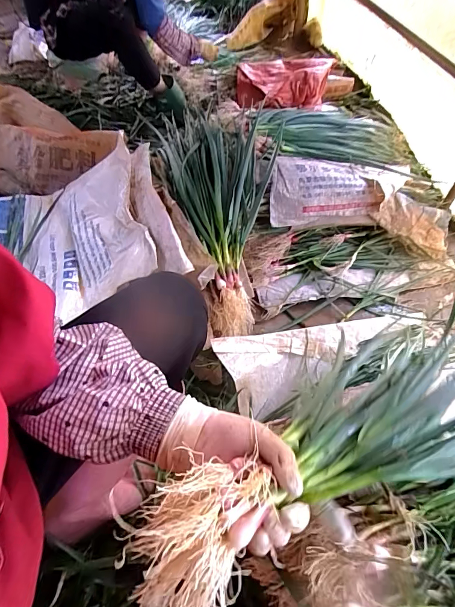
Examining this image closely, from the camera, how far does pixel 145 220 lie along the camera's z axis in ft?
2.916

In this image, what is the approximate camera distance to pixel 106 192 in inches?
40.23

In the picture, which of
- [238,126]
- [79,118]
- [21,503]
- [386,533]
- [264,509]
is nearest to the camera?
[264,509]

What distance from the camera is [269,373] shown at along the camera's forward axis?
0.820 meters

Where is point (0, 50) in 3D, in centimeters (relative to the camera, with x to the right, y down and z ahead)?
(-137.3, -153.0, 211.4)

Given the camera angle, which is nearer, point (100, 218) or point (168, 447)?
point (168, 447)

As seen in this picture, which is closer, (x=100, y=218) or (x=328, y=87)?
(x=100, y=218)

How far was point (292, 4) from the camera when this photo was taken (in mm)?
1768

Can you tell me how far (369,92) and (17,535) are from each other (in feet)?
6.050

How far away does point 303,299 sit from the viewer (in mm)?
950

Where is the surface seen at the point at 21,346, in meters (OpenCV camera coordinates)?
(-0.181, 0.038, 0.312)

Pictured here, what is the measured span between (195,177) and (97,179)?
32.3 centimetres

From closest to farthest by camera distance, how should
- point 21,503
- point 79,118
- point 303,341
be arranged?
point 21,503
point 303,341
point 79,118

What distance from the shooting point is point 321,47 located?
1.764 metres

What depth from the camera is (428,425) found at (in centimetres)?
36.1

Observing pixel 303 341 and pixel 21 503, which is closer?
pixel 21 503

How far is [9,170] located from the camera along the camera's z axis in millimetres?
1196

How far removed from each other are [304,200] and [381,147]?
1.376ft

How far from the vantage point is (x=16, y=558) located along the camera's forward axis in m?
0.329

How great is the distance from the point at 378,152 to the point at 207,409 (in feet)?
3.425

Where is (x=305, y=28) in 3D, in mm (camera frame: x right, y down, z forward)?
(410, -1447, 1848)

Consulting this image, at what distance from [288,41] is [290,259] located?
173.4 cm

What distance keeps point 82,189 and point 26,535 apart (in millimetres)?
948
